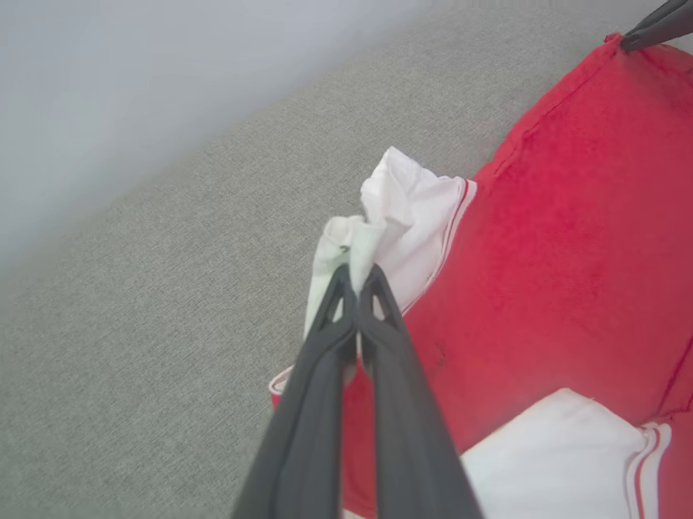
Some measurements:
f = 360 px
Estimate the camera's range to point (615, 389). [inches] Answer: 8.0 inches
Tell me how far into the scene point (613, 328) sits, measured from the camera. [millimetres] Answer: 218 millimetres
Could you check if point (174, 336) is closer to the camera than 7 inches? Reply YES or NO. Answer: NO
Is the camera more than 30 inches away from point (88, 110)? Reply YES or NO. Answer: NO
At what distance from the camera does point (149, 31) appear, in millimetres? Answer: 387 millimetres
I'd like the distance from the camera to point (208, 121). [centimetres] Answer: 49.4 centimetres
